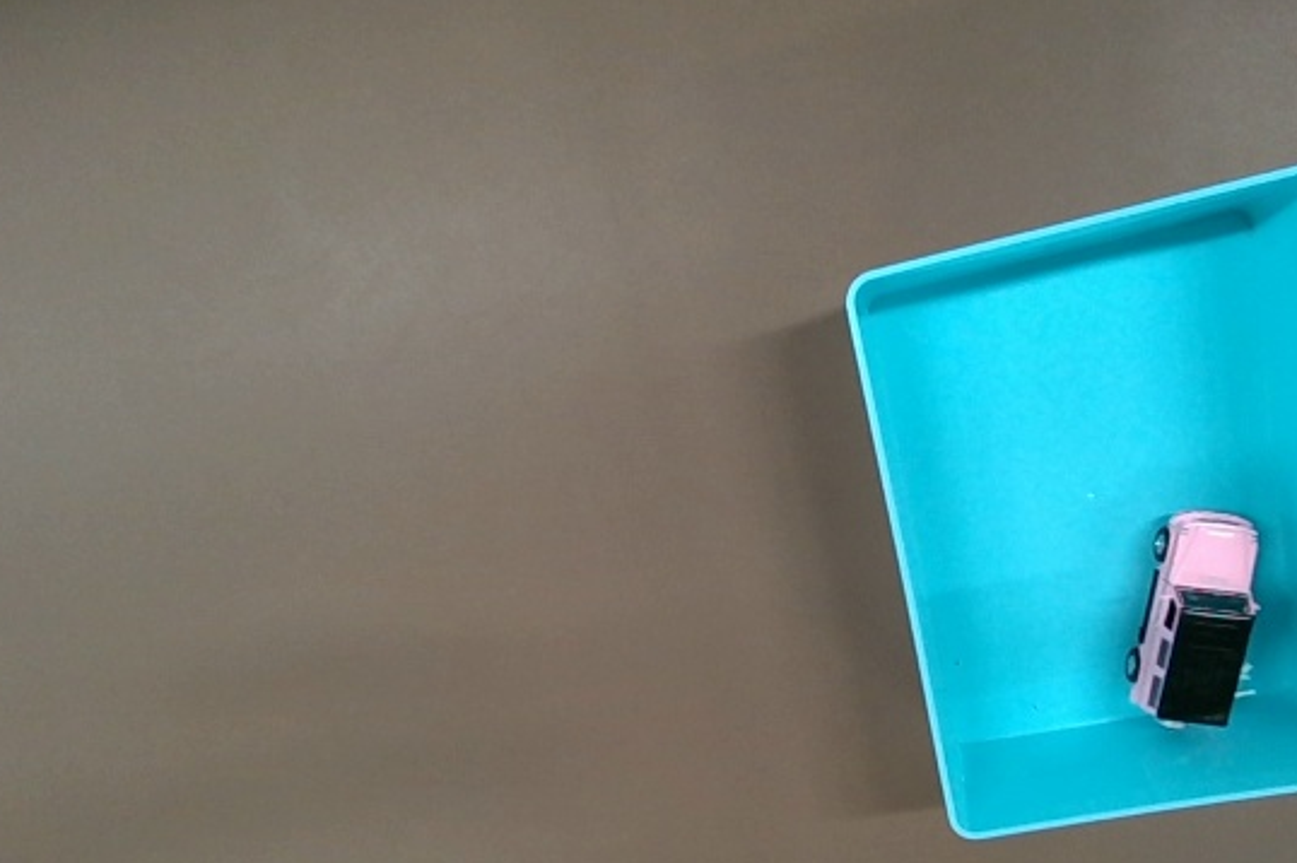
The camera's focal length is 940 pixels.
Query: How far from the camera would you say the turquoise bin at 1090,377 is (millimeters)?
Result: 549 millimetres.
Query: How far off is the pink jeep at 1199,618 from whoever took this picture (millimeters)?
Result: 528 millimetres.
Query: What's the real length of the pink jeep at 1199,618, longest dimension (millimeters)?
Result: 125 millimetres.
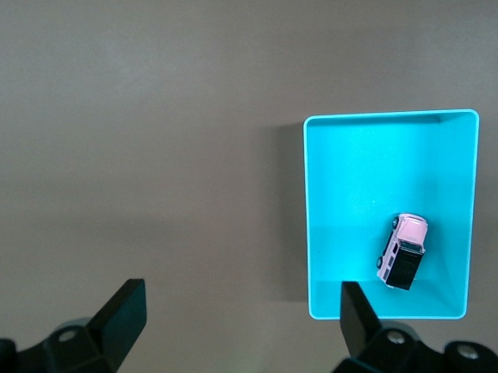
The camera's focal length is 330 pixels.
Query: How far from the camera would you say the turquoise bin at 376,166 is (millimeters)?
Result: 570 millimetres.
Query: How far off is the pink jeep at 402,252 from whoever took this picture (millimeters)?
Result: 540 millimetres.
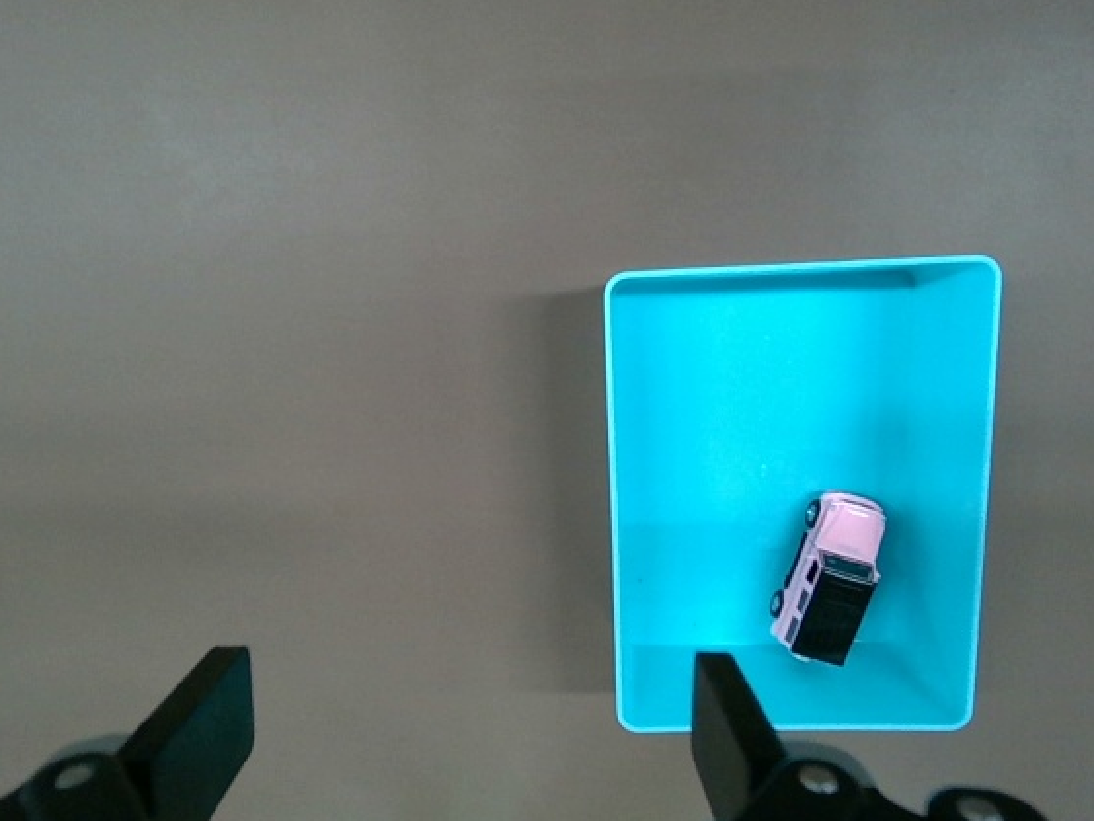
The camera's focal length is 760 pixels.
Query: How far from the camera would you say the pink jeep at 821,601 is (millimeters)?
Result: 544 millimetres.
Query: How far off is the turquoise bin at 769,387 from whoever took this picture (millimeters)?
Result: 569 millimetres.
